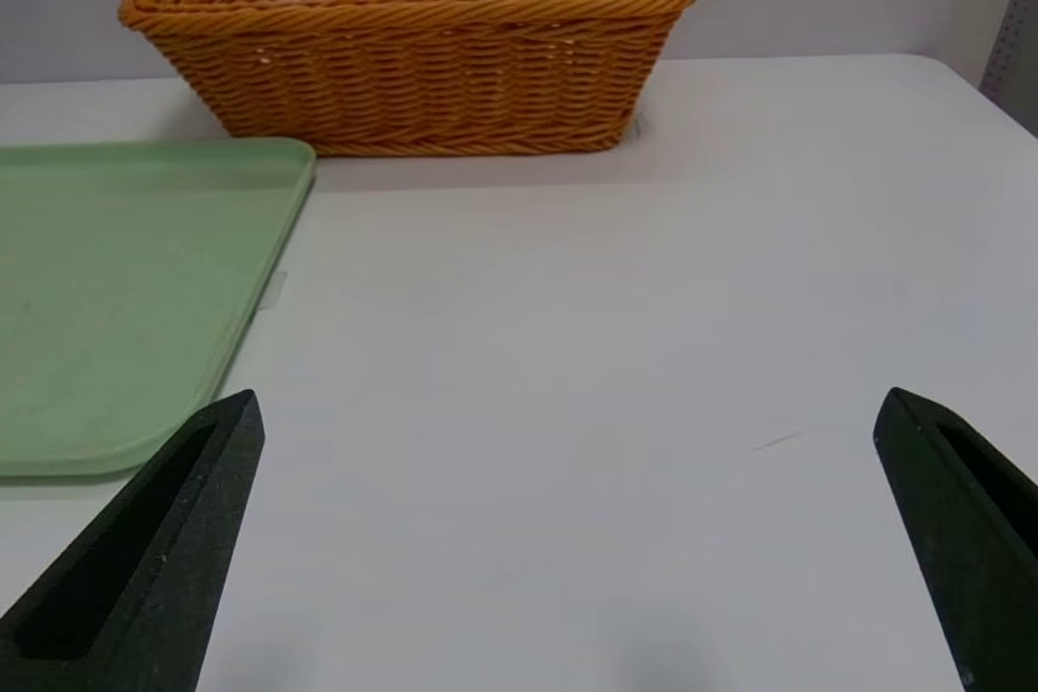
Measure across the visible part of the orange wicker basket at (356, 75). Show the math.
Actual size ≈ 24.4 cm
Edges: (184, 77), (646, 77)
Size in pixels = 646 - 184 = 462 px
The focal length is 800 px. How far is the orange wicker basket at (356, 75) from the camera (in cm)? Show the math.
Distance from the camera = focal length · actual size / size in pixels = 800 · 24.4 / 462 = 42.3 cm
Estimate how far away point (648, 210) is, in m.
0.399
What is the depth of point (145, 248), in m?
0.384
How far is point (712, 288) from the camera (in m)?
0.342
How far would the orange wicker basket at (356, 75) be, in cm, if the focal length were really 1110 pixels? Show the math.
Distance from the camera = focal length · actual size / size in pixels = 1110 · 24.4 / 462 = 58.6 cm
